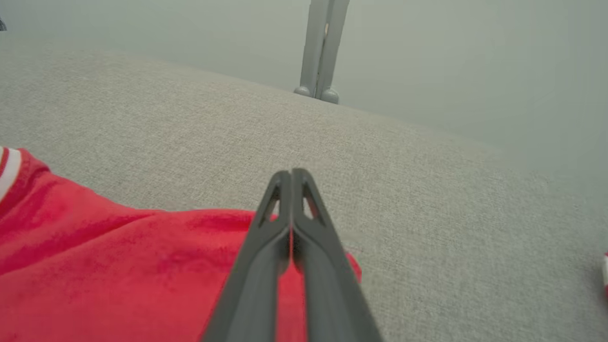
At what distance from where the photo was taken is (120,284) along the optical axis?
14.4 centimetres

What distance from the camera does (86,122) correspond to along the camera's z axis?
28.0 cm

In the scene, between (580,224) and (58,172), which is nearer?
(58,172)

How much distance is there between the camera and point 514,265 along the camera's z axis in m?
0.234

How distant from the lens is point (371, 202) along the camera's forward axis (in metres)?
0.256

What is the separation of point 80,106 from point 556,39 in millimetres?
719

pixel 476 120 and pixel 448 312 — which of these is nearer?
pixel 448 312

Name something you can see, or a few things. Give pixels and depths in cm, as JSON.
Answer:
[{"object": "garment", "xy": [59, 282], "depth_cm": 14.0}]

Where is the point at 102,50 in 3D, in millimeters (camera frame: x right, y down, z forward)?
(-297, -178, 438)

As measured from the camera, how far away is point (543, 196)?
0.311 meters

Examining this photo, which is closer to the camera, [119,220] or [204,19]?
[119,220]

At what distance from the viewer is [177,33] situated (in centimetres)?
73.8

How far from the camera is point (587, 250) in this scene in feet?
0.858

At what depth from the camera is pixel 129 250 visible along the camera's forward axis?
153 millimetres

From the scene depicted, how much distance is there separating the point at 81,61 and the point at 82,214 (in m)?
0.326

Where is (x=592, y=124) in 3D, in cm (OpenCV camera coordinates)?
(53.7, -8.6, 61.3)

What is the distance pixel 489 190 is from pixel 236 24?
607 millimetres

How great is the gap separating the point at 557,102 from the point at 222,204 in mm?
668
